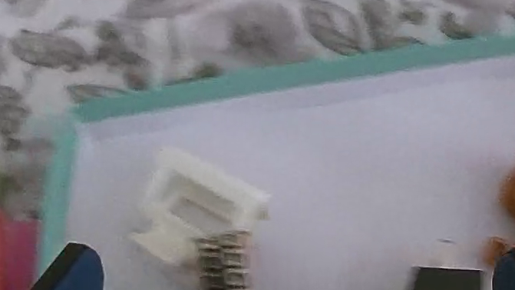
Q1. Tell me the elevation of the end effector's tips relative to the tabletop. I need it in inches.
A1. 2.8 inches

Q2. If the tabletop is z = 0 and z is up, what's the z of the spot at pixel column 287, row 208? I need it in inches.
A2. 0.0 inches

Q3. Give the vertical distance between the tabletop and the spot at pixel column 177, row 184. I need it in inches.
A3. 1.1 inches

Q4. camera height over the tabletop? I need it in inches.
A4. 7.8 inches

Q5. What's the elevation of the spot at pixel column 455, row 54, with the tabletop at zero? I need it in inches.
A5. 0.9 inches

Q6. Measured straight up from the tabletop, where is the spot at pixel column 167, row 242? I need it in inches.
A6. 1.0 inches

